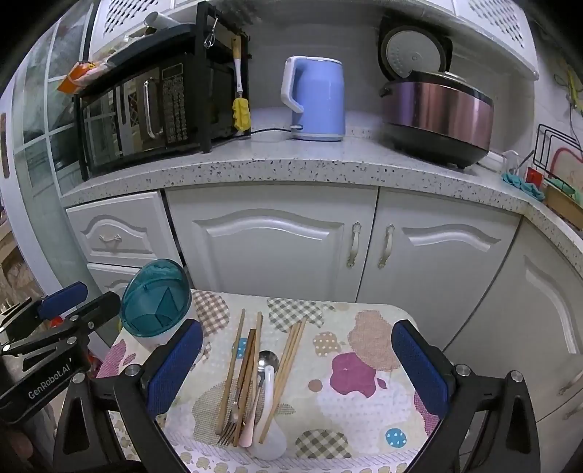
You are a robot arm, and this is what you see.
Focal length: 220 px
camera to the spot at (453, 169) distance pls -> 39.2 cm
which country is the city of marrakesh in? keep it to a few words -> morocco
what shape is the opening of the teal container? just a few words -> round
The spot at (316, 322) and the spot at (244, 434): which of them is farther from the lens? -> the spot at (316, 322)
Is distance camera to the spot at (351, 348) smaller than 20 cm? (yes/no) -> no
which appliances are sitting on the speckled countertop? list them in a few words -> microwave, blue kettle, multicooker
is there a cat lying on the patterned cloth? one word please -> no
